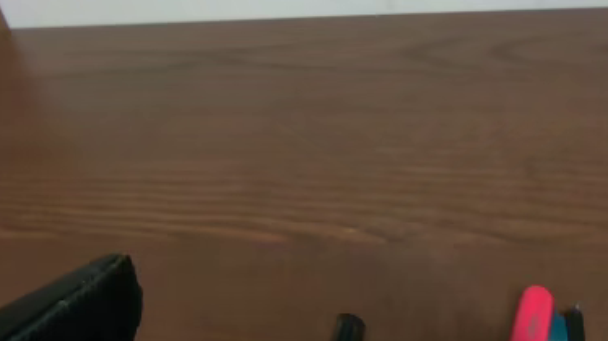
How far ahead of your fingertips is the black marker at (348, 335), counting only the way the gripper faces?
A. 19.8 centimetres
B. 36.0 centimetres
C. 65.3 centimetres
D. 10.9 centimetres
D.
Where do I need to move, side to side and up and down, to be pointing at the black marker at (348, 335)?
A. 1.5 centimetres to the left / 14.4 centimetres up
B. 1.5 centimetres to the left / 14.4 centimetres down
B.
